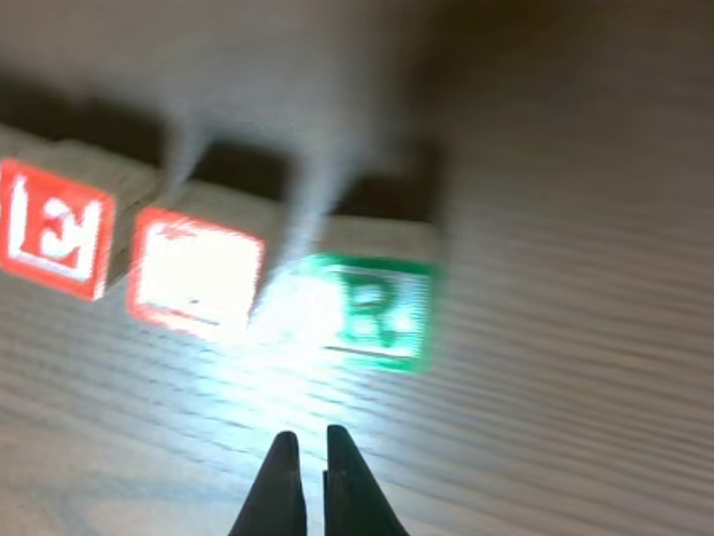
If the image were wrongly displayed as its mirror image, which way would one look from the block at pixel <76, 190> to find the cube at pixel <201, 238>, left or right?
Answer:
left
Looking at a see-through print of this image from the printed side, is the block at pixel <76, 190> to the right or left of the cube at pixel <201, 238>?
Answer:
left
